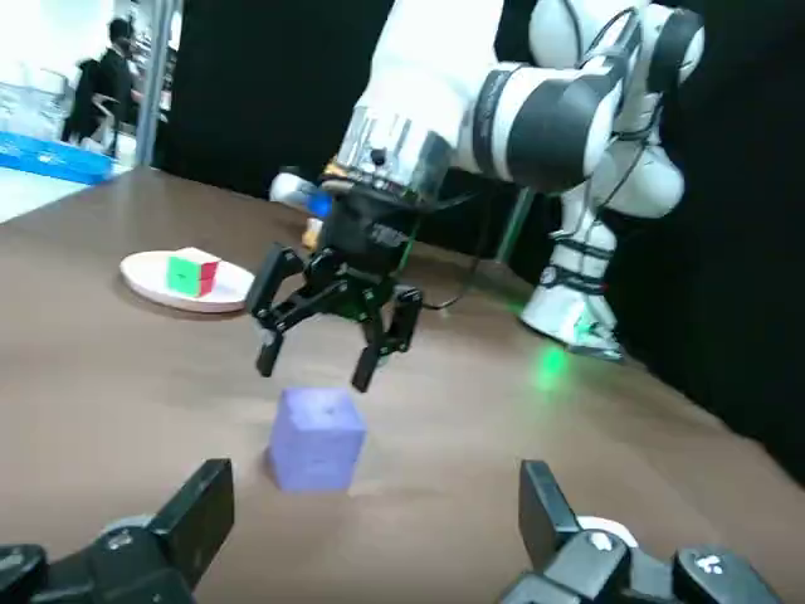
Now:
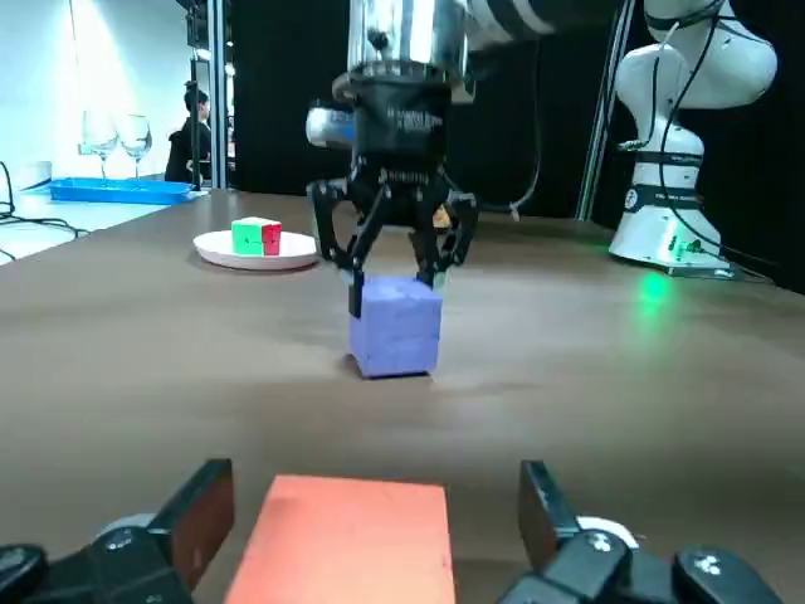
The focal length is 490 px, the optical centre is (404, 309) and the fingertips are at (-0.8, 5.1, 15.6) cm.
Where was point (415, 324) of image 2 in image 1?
[337, 449]
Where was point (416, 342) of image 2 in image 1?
[335, 466]
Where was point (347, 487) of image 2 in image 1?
out of view
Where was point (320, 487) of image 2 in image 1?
out of view
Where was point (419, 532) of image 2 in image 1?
out of view
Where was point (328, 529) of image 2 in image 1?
out of view
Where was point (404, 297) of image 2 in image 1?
[330, 425]
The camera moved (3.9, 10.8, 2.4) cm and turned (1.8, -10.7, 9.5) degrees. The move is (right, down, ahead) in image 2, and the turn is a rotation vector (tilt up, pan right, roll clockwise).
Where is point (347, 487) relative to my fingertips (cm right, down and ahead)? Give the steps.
Same point in image 1: out of view, so can't triangulate
Depth ≈ 16.9 cm
Right of the camera = (x − centre x) × depth ÷ focal length = (347 − 404) × 16.9 ÷ 490 = -2.0 cm
Down from the camera = (y − centre y) × depth ÷ focal length = (487 − 309) × 16.9 ÷ 490 = 6.1 cm
Offset = (right, down, depth) − fingertips = (-2.0, 6.1, 16.9) − (-0.8, 5.1, 15.6) = (-1.2, 1.0, 1.3) cm
Would closing now pinch that exact spot? maybe
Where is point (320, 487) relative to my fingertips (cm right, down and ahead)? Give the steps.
Same point in image 1: out of view, so can't triangulate
Depth ≈ 16.8 cm
Right of the camera = (x − centre x) × depth ÷ focal length = (320 − 404) × 16.8 ÷ 490 = -2.9 cm
Down from the camera = (y − centre y) × depth ÷ focal length = (487 − 309) × 16.8 ÷ 490 = 6.1 cm
Offset = (right, down, depth) − fingertips = (-2.9, 6.1, 16.8) − (-0.8, 5.1, 15.6) = (-2.1, 1.0, 1.2) cm
Would closing now pinch that exact spot? maybe
